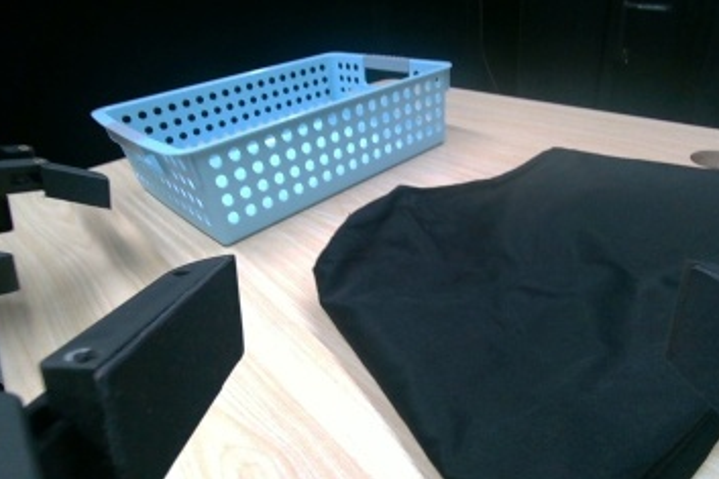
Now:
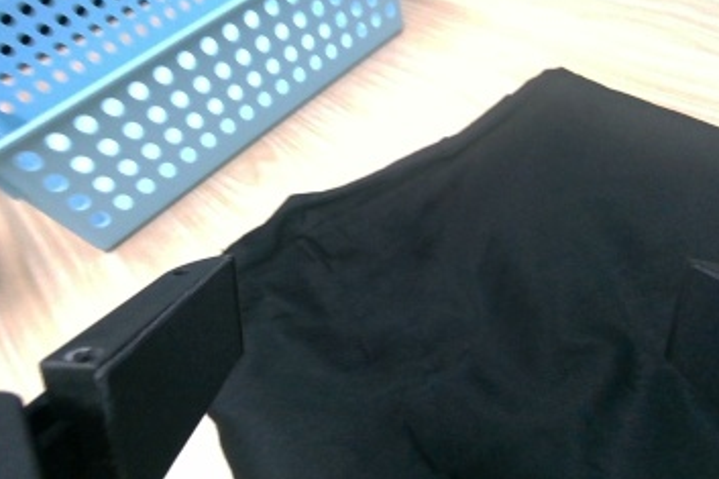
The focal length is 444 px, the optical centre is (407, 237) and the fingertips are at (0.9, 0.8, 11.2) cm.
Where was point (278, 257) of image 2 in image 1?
[389, 219]
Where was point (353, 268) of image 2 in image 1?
[438, 230]
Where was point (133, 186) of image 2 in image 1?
[260, 199]
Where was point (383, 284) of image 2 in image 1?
[458, 241]
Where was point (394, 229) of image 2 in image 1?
[464, 215]
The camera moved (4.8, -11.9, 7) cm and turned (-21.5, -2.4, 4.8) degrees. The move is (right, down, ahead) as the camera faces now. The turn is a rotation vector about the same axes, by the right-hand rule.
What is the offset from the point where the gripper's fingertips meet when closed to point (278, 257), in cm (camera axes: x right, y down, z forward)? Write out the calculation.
Same point in image 1: (389, 219)
Lens distortion: small
With the camera's turn undone = (389, 219) rotated by (21.5, 2.4, -4.8) degrees = (398, 42)
Disparity in y = 42 - 257 = -215 px
Pixels from centre = 42 - 237 = -195 px
Depth = (focal length * move down - pixels from centre * move ahead) / disparity = (444 * (-11.9) - (-195) * 7) / (-215) = (-5283.6 - (-1365)) / (-215) = -3918.6 / (-215) = 18.2 cm
Right of the camera = (x - centre x) * depth / focal length = (278 - 407) * 18.2 / 444 = -5.3 cm
Down from the camera = (y - centre y) * depth / focal length = (257 - 237) * 18.2 / 444 = 0.8 cm
From the fingertips = (right, down, depth) - fingertips = (-5.3, 0.8, 18.2) - (0.9, 0.8, 11.2) = (-6.2, 0.0, 7.0) cm
Between the fingers? no
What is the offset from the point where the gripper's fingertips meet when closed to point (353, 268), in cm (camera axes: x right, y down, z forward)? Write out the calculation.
Same point in image 1: (438, 230)
Lens distortion: small
With the camera's turn undone = (438, 230) rotated by (21.5, 2.4, -4.8) degrees = (452, 50)
Disparity in y = 50 - 268 = -218 px
Pixels from centre = 50 - 237 = -187 px
Depth = (focal length * move down - pixels from centre * move ahead) / disparity = (444 * (-11.9) - (-187) * 7) / (-218) = (-5283.6 - (-1309)) / (-218) = -3974.6 / (-218) = 18.2 cm
Right of the camera = (x - centre x) * depth / focal length = (353 - 407) * 18.2 / 444 = -2.2 cm
Down from the camera = (y - centre y) * depth / focal length = (268 - 237) * 18.2 / 444 = 1.3 cm
From the fingertips = (right, down, depth) - fingertips = (-2.2, 1.3, 18.2) - (0.9, 0.8, 11.2) = (-3.1, 0.5, 7.0) cm
Between the fingers? no
